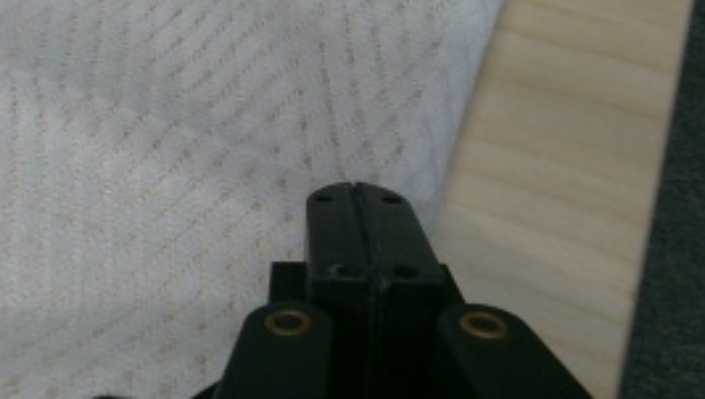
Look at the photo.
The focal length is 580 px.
Distance of point x=495, y=6 from the lens?
15.9 cm

Distance of point x=394, y=54 from the lens?
15.4 cm

Distance of point x=468, y=56 from the lens?
15.3 cm

Distance of point x=88, y=260 from the lens?
13.2 cm

Distance of point x=592, y=363 from the lens?
13.1 cm

Distance of point x=130, y=178 from the lens?
13.8 cm

Measure point x=394, y=54 to point x=11, y=289, straight line.
11.2 cm

